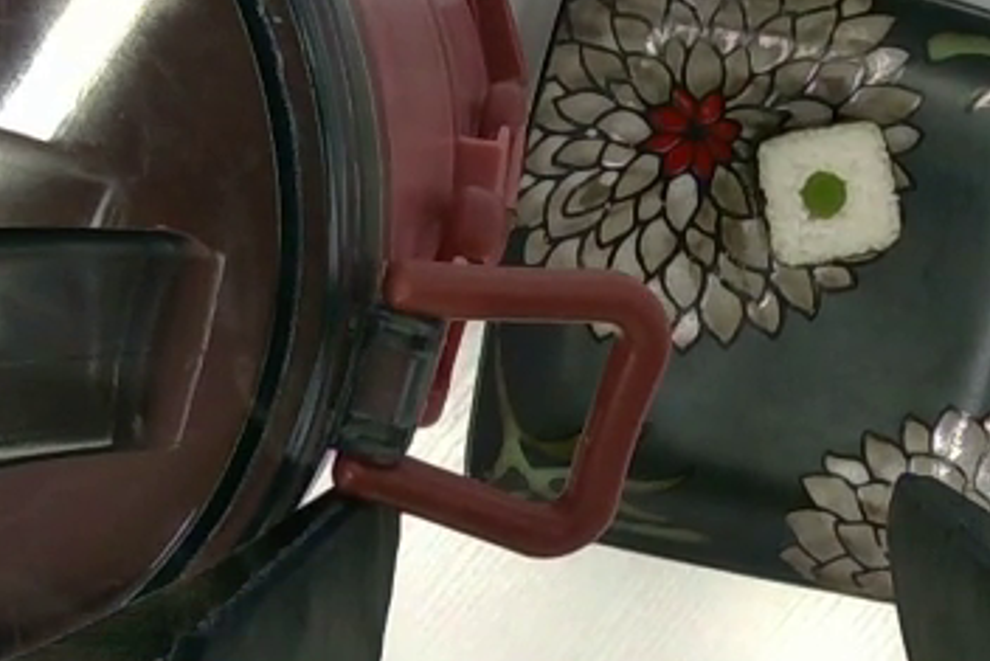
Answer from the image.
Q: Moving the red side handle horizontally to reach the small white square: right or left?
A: Right.
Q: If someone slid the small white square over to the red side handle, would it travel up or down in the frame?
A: Down.
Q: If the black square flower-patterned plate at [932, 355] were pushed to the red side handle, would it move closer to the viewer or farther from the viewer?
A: Closer.
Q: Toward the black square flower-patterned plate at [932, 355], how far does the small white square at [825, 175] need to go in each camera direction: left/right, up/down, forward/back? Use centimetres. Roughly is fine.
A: Right 4 cm / down 5 cm / forward 4 cm.
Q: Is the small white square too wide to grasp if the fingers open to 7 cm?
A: No.
